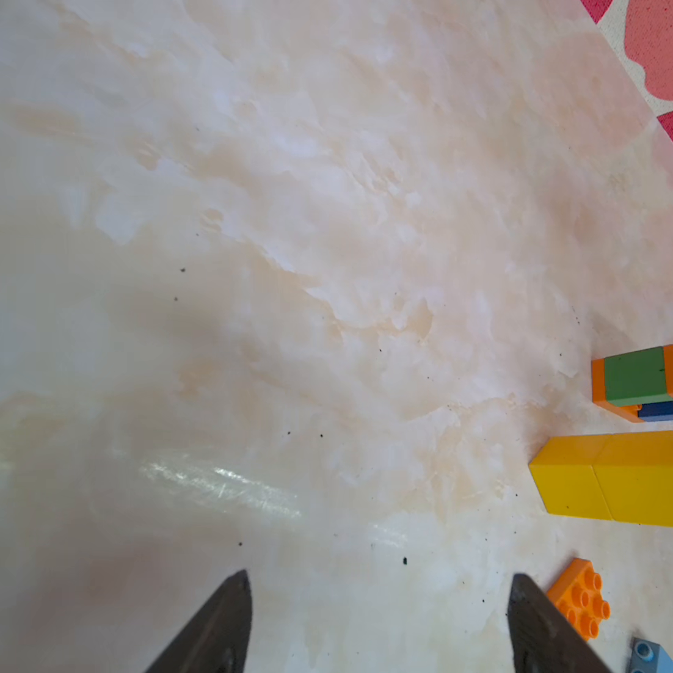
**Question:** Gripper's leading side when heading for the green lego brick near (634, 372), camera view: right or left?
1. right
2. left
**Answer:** 1. right

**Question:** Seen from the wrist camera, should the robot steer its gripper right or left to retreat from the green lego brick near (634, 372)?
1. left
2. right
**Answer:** 1. left

